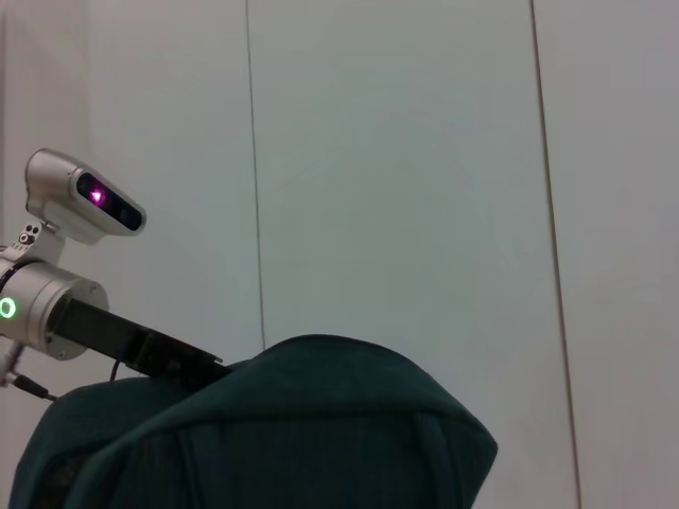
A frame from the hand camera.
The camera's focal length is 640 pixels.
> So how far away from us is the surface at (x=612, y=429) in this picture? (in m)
0.531
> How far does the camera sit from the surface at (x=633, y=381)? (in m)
0.523
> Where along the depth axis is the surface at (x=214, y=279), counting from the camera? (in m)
0.831
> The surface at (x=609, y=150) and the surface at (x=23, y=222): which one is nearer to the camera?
surface at (x=609, y=150)
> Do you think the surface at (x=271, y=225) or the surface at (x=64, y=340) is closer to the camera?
surface at (x=64, y=340)
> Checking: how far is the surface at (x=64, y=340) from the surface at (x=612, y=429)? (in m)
0.426
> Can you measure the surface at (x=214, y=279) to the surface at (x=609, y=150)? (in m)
0.500
